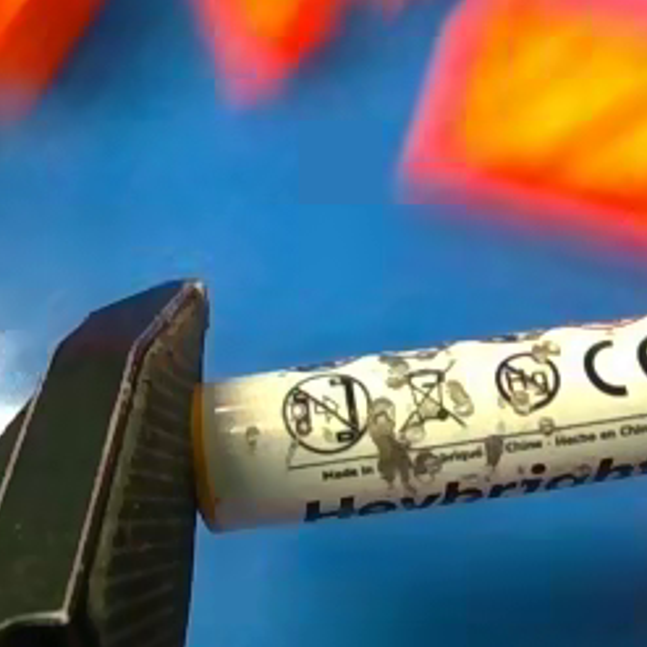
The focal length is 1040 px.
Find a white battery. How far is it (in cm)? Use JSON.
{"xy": [472, 415], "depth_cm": 9.1}
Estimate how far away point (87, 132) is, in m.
0.17
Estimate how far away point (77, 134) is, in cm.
16.4
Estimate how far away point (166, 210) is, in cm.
15.9
